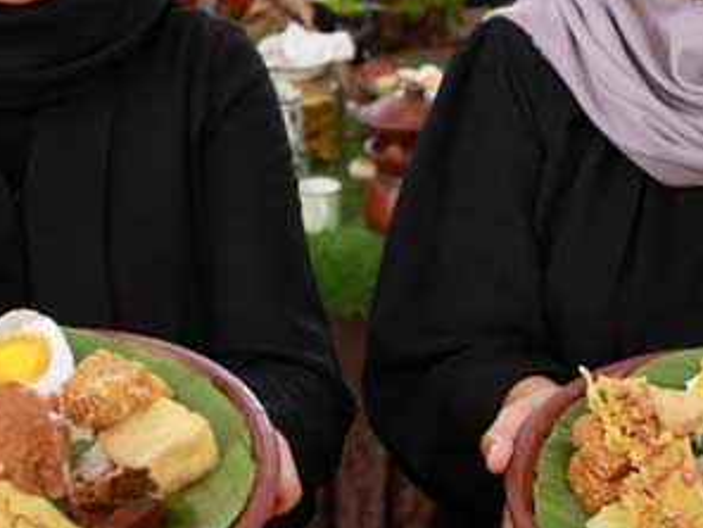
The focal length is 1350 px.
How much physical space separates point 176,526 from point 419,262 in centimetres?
60

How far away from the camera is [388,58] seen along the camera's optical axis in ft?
9.95

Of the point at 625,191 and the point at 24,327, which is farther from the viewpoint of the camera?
the point at 625,191

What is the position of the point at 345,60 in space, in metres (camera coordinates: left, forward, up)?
(0.01, 2.95, 0.45)

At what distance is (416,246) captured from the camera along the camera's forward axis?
5.16 ft

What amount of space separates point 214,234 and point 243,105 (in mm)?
142

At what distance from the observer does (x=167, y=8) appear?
1.46 m

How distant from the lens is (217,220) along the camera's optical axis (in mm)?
1436

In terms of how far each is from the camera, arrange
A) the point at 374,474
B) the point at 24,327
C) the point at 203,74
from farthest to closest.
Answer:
1. the point at 374,474
2. the point at 203,74
3. the point at 24,327

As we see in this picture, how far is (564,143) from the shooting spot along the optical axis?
1.54 metres

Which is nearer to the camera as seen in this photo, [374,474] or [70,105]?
[70,105]

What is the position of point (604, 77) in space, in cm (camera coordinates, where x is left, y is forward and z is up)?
(-29, 151, 21)

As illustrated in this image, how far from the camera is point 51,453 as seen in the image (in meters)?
1.04

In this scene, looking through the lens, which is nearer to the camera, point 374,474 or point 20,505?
point 20,505

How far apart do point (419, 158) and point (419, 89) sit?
93 cm

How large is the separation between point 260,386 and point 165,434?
0.26 metres

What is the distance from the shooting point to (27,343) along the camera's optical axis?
120 cm

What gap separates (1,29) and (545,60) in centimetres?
62

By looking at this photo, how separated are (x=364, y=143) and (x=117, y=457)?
1.77 m

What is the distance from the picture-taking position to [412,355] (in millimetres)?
1552

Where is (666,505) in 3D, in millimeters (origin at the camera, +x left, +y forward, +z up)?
(-260, 1118, -198)

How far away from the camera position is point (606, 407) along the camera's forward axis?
1.21 meters

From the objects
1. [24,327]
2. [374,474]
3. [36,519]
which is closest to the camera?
[36,519]
